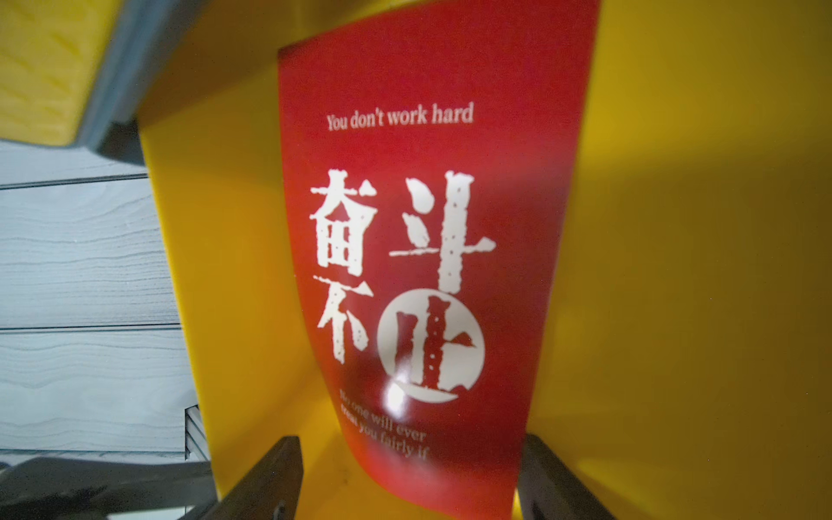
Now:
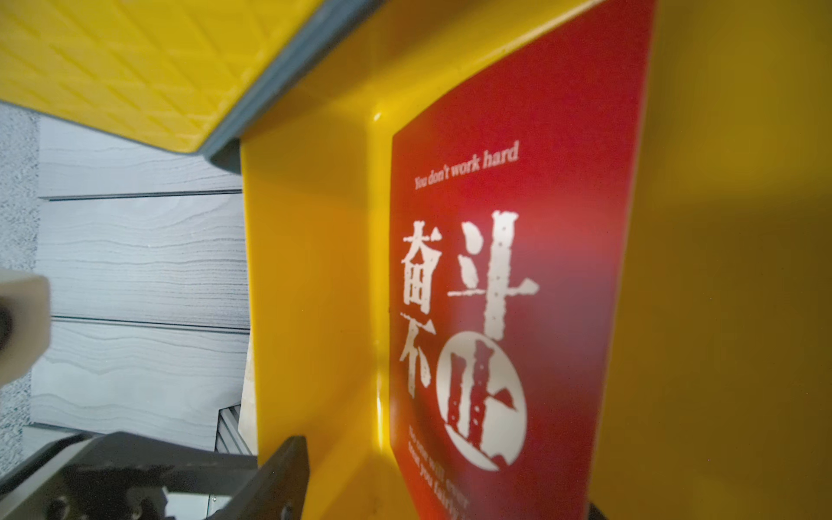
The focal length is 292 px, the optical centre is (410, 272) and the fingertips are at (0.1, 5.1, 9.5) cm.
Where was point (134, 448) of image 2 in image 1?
[55, 474]
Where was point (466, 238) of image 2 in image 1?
[412, 196]
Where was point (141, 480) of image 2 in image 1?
[69, 507]
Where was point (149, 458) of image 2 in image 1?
[74, 482]
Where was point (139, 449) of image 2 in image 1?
[62, 474]
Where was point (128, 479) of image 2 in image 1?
[53, 508]
